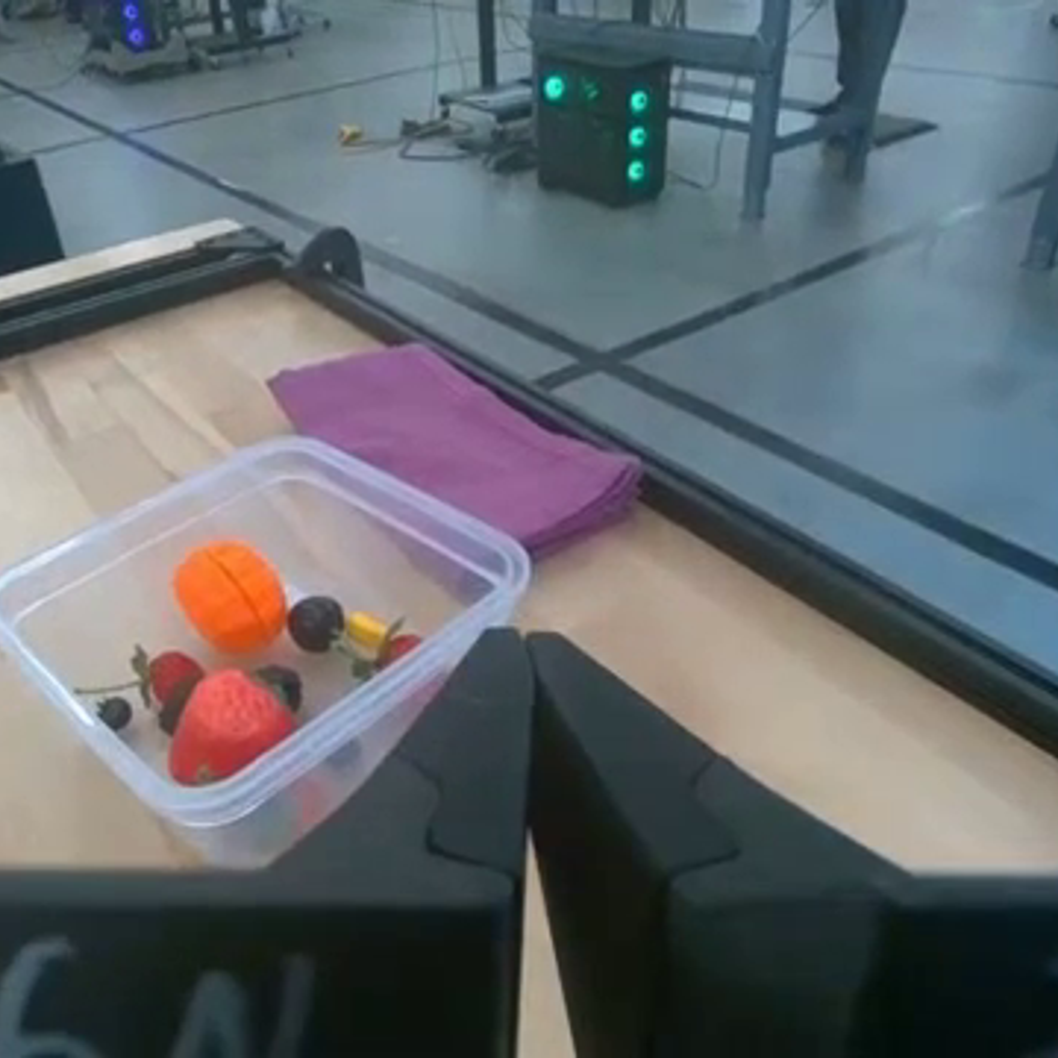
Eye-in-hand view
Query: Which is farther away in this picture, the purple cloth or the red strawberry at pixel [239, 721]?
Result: The purple cloth
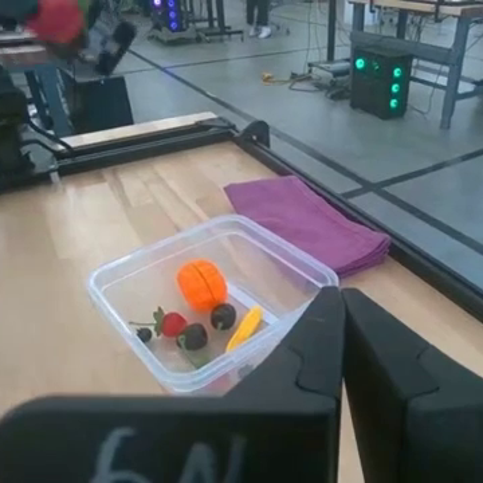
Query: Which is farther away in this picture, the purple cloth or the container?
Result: The purple cloth
